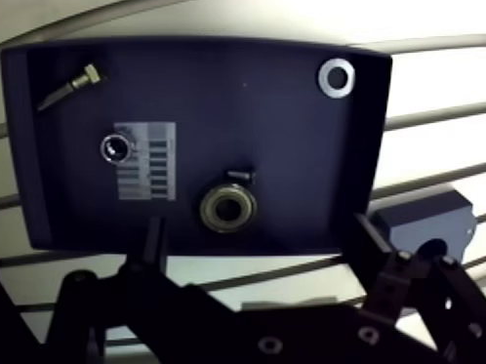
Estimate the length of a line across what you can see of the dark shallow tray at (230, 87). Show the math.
Real span: about 12.8 cm
Edges: (193, 254), (196, 38)
Span in pixels = sqrt((196 - 193)^2 + (254 - 38)^2) = 216 px
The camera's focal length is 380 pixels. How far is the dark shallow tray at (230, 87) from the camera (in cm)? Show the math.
Distance = focal length * real span / span in pixels = 380 * 12.8 / 216 = 22.5 cm
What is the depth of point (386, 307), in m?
0.092
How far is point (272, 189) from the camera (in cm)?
23.1
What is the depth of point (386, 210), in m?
0.239
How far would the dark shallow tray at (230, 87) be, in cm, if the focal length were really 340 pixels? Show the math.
Distance = focal length * real span / span in pixels = 340 * 12.8 / 216 = 20.1 cm
